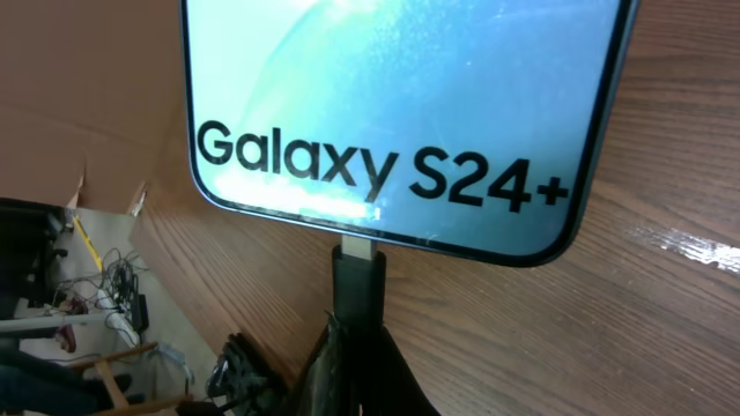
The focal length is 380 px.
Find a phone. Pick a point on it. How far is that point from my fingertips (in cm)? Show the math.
Where the fingertips would meet: at (365, 344), depth ~ 9.5 cm
Phone: at (397, 119), depth ~ 6.6 cm
Forward = object depth - fingertip depth = 6.6 - 9.5 = -2.9 cm
Right of the fingertips ~ 0.6 cm
Down from the fingertips ~ -5.0 cm
Straight-line distance = sqrt(forward**2 + right**2 + down**2) = sqrt((-2.9)**2 + 0.6**2 + (-5.0)**2) = 5.8 cm
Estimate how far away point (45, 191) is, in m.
0.599
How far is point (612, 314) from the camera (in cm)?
29.7
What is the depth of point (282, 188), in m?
0.075
